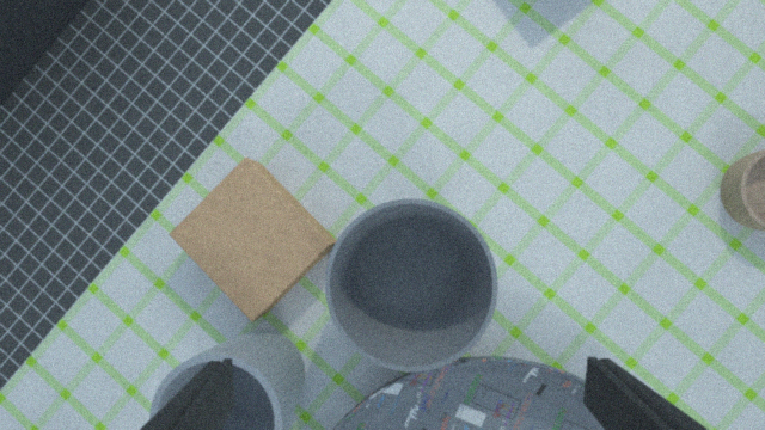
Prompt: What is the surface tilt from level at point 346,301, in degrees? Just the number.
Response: 85

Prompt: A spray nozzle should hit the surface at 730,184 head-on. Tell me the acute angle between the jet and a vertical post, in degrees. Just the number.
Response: 85

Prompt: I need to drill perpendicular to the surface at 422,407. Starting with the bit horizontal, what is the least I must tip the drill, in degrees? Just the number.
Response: 89

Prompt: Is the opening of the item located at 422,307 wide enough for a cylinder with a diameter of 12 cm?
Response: nope

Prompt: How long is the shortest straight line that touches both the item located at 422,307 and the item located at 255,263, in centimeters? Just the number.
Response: 1

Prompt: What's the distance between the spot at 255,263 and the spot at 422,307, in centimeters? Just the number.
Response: 11

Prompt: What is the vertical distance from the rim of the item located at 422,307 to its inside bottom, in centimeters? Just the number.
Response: 6

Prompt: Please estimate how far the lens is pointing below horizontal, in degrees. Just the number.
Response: 87

